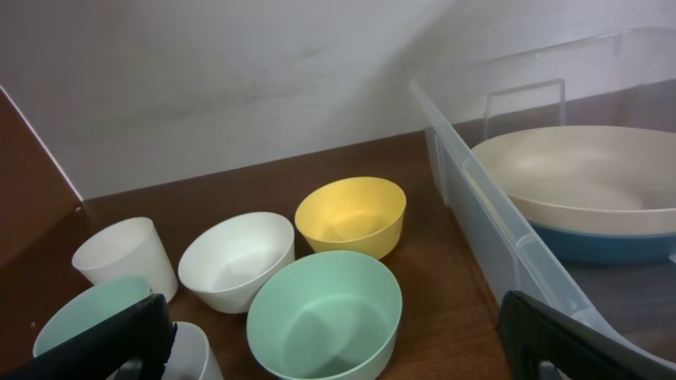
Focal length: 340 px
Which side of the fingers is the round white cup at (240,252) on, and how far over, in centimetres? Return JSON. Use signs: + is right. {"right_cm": -11.3}
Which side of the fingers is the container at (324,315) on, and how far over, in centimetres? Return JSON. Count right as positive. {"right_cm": -1.2}
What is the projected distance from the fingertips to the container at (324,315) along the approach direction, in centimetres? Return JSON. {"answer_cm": 15.4}
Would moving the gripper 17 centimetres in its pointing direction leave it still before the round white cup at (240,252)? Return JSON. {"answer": true}
